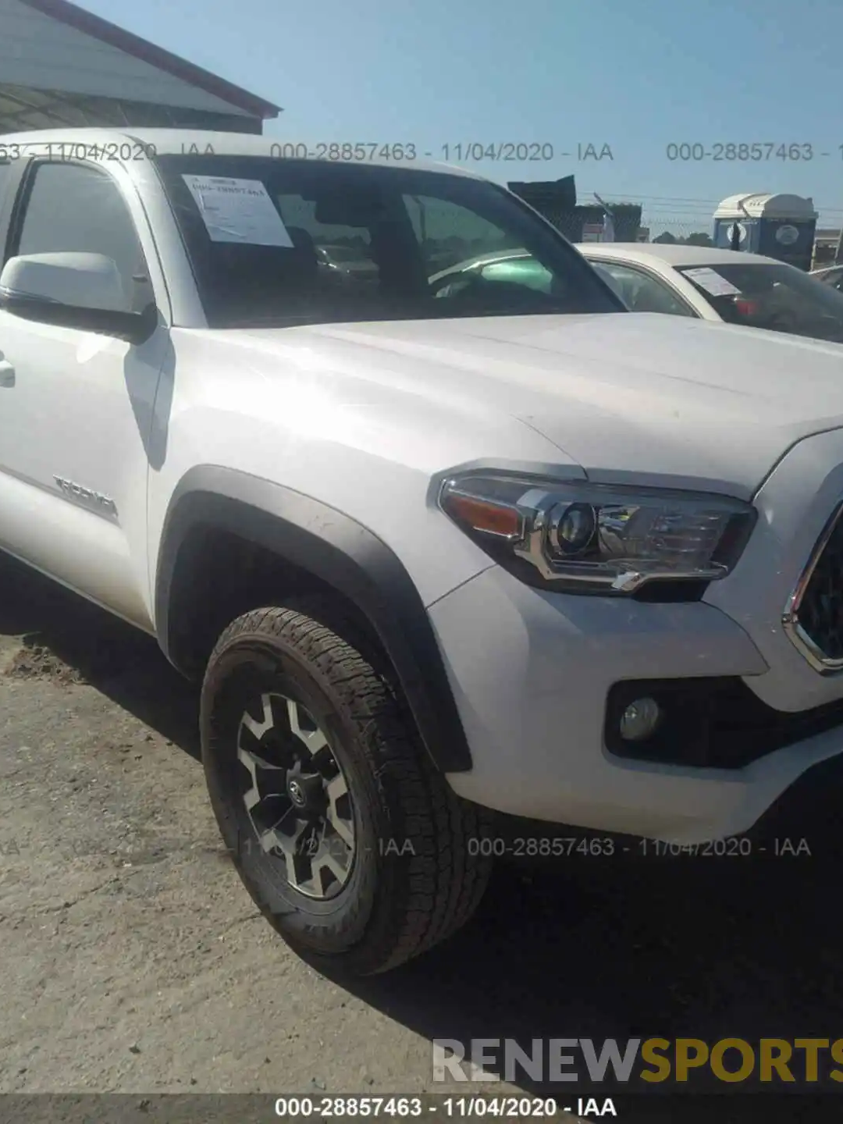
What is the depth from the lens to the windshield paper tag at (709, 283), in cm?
607.0
